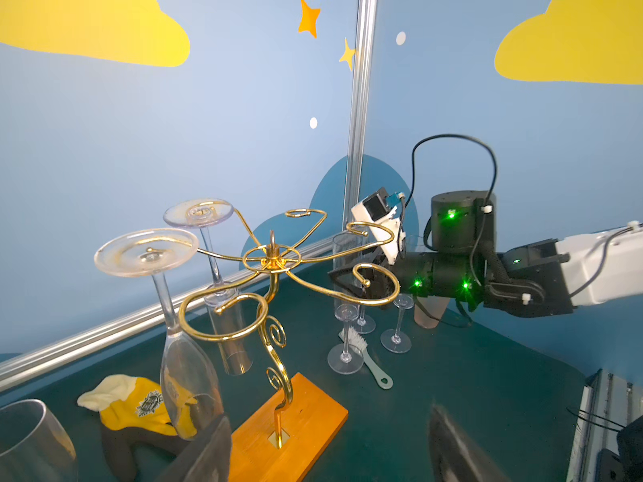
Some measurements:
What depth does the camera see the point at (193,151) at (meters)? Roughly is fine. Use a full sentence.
The depth of the point at (193,151) is 0.55 m.
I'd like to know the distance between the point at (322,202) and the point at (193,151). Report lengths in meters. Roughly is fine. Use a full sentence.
The point at (193,151) lies at a distance from the point at (322,202) of about 0.40 m.
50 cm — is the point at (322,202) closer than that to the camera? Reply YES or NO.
NO.
